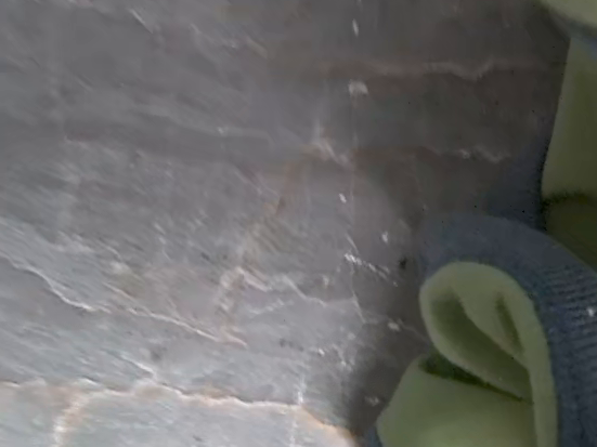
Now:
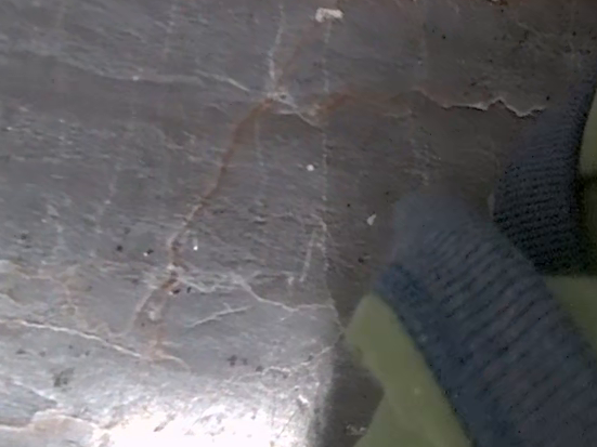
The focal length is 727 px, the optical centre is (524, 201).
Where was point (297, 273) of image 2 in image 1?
[331, 276]
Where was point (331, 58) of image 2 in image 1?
[358, 120]
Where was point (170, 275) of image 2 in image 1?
[239, 276]
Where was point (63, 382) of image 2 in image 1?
[157, 358]
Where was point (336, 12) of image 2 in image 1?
[363, 87]
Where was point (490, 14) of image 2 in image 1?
[470, 90]
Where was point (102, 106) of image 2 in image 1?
[198, 152]
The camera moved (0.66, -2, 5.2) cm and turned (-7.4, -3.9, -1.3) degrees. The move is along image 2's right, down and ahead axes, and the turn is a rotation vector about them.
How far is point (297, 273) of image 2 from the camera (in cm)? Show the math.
In image 1: (331, 276)
Lens distortion: small
Corrected for the turn = (331, 276) rotated by (7.4, 3.9, 1.3) degrees = (383, 178)
Disparity in y = 178 − 273 = -95 px
Pixels from centre = 178 − 201 = -23 px
Depth = (focal length × move down − pixels from centre × move ahead) ÷ disparity = (727 × (-2) − (-23) × 5.2) ÷ (-95) = (-1454 − (-119.6)) ÷ (-95) = -1334.4 ÷ (-95) = 14.0 cm
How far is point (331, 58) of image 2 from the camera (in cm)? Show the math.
In image 1: (358, 120)
Lens distortion: small, but non-square pixels can throw off triangulation
Depth ≈ 13.6 cm
